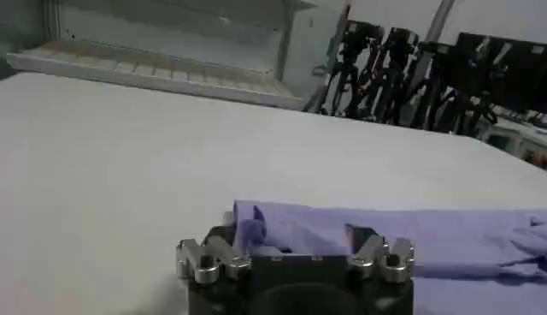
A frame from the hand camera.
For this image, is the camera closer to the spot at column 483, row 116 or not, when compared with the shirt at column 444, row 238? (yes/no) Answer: no
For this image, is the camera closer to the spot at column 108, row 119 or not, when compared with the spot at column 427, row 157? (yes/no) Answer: yes
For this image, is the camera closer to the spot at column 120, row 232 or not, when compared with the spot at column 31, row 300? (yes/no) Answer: no
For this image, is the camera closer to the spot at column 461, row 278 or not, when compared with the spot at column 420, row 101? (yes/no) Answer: yes
